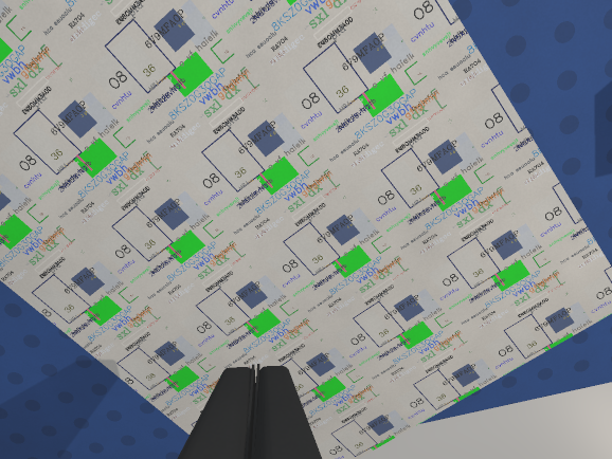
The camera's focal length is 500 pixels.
Estimate depth: pixel (x=61, y=343). Report lengths in centimetres. Round it. Answer: 23 centimeters
Estimate depth: pixel (x=23, y=437). Report lengths in centimetres. Round it. Answer: 25 centimeters
Estimate depth: pixel (x=191, y=32). Report lengths in centimetres. Round it. Answer: 18 centimeters
